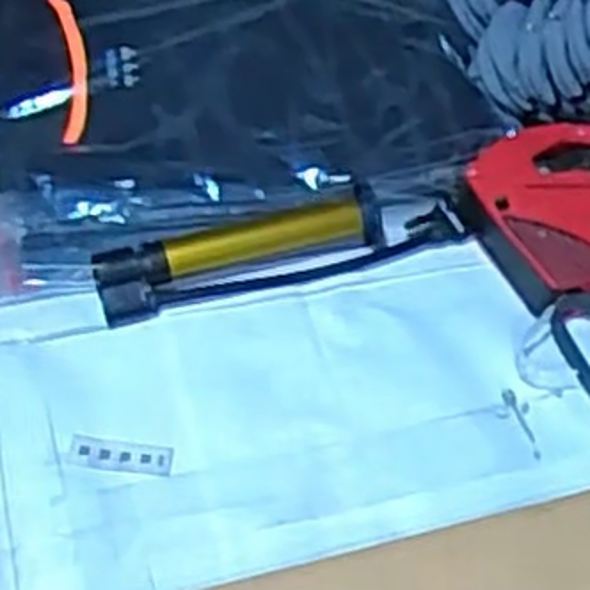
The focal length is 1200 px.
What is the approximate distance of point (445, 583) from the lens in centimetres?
67.0

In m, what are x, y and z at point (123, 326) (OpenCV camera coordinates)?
(-0.109, 0.020, 0.762)

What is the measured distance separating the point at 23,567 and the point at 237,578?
0.116 m

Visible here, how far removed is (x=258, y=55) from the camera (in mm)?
889

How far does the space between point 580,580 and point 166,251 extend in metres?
0.318

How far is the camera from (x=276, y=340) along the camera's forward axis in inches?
30.43

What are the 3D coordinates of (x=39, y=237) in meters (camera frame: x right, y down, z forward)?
(-0.166, -0.038, 0.780)

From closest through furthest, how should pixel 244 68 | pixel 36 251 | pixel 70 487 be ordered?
pixel 70 487, pixel 36 251, pixel 244 68

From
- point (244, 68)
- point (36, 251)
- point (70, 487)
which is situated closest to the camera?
point (70, 487)

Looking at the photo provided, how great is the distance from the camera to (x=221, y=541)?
2.232 feet

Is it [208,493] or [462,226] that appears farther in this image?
[462,226]

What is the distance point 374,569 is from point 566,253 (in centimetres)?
25.1

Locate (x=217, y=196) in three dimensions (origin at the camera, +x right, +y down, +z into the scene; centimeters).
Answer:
(-5.1, -6.6, 79.5)

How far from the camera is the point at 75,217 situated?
2.539 ft

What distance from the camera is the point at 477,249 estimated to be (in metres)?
0.832

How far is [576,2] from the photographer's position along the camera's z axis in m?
0.846

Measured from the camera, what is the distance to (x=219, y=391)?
744 mm

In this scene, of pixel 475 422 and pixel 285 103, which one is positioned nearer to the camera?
pixel 475 422

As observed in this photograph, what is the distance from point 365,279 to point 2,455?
261mm

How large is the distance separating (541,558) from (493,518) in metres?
0.036

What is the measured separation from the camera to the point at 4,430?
2.338 ft

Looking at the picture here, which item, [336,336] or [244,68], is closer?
[336,336]

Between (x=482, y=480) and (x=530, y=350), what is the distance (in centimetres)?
10.1
